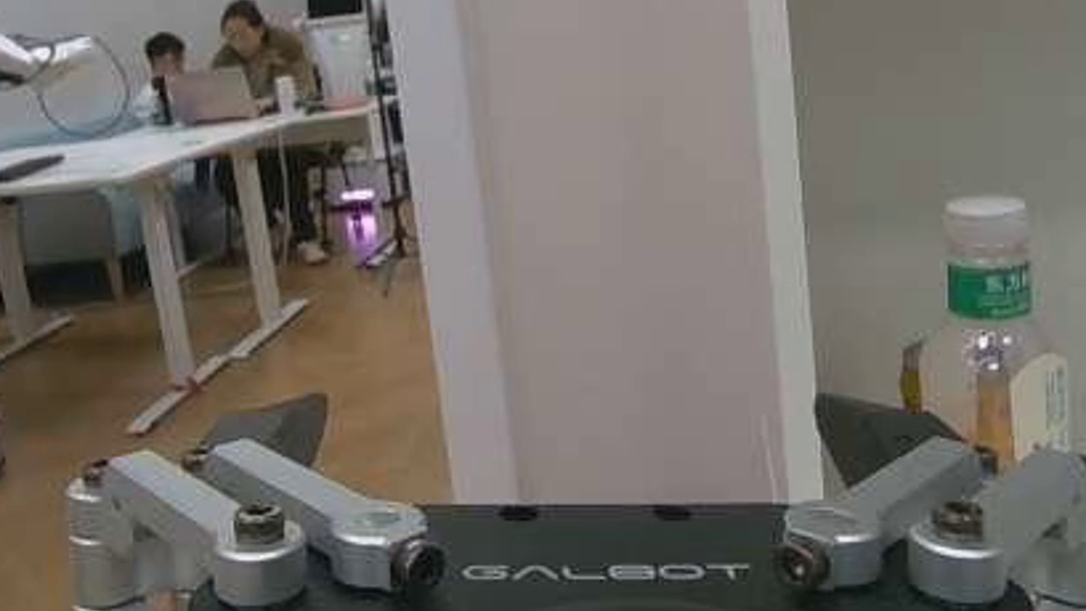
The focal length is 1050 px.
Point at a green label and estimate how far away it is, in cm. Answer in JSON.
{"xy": [978, 293], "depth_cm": 52.5}
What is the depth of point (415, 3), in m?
0.769
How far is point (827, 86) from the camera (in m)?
0.734
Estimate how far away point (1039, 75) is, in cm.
71.1
